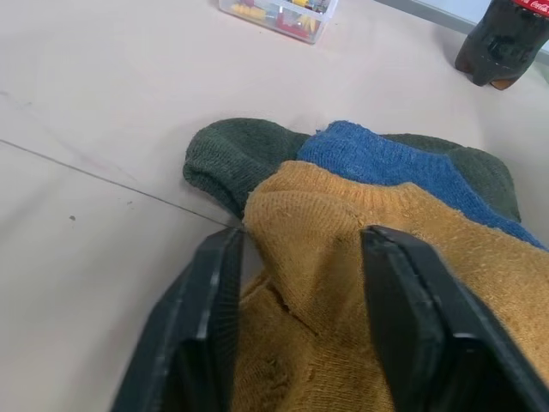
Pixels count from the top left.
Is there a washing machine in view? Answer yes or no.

No

At what distance from the camera does the blue sock at (387, 158) appear in centimeters?

15.9 cm

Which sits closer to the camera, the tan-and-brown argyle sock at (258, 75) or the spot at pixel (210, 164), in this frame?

I can't spot any tan-and-brown argyle sock.

Who is nearer to the camera, the spot at pixel (162, 242) or the mustard sock at (326, 215)?

The mustard sock at (326, 215)

